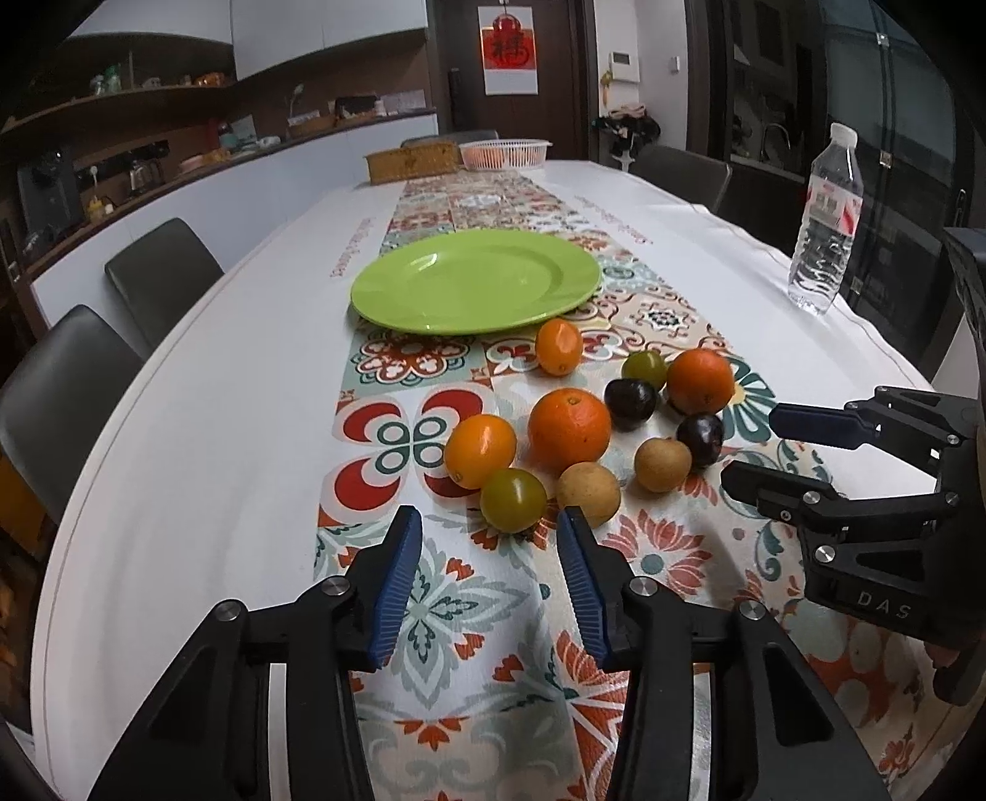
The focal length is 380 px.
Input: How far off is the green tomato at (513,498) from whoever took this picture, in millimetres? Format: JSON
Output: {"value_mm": 150}
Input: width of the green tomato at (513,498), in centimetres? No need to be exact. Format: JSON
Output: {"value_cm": 3}
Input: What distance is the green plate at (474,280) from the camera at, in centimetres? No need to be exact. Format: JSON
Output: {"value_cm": 33}
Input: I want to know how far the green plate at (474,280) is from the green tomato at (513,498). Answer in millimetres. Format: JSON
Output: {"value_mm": 240}
